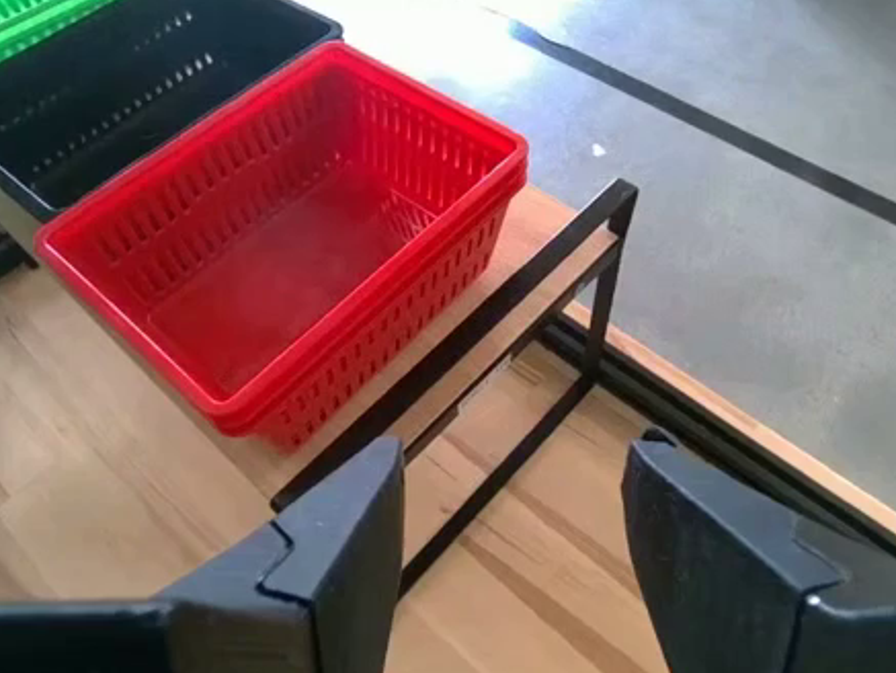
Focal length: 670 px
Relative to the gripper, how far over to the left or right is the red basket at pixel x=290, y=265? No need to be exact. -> Looks like 9 cm to the left.
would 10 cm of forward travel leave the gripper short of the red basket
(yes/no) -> yes
